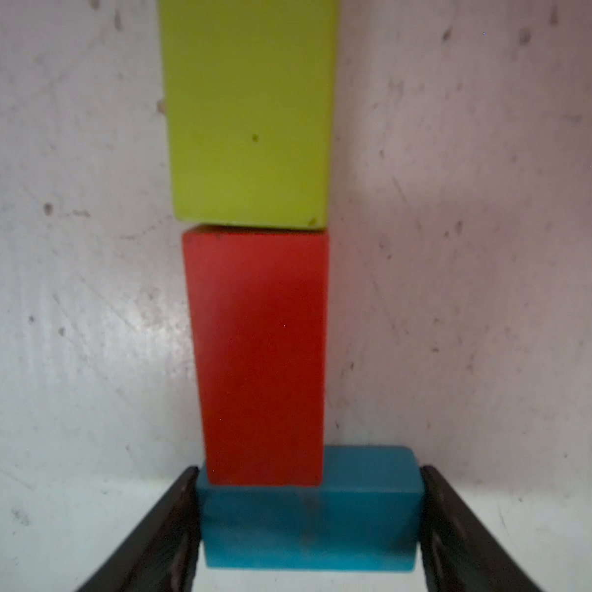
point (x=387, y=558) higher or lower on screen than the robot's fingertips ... Lower
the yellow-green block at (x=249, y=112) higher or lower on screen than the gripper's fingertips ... Higher
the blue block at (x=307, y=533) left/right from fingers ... 0.3cm to the left
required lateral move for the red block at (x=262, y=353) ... Left
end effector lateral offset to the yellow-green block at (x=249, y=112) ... 1.3cm to the left
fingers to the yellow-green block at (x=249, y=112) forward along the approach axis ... 0.5cm
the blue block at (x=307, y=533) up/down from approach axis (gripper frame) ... 0.5cm down
